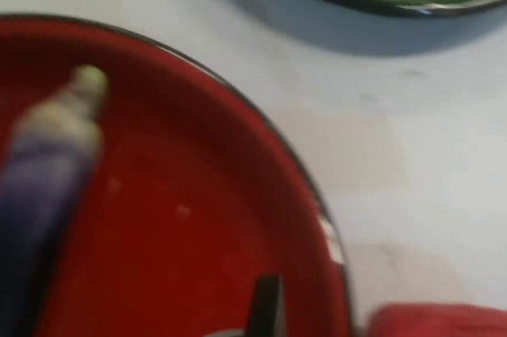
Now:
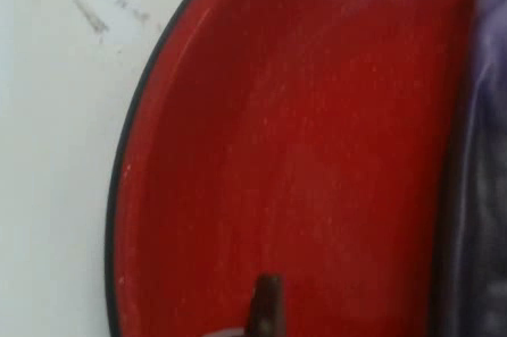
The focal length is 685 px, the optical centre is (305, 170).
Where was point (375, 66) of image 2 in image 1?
out of view
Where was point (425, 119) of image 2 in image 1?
out of view
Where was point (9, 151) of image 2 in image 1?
out of view
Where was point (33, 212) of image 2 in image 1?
out of view
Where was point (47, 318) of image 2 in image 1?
out of view
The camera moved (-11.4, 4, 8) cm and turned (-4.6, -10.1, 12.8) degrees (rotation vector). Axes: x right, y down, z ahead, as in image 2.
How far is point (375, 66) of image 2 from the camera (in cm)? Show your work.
In image 1: out of view, so can't triangulate
Estimated depth ~ 21.4 cm
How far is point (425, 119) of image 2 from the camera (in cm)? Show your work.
In image 1: out of view, so can't triangulate
Estimated depth ~ 21.0 cm
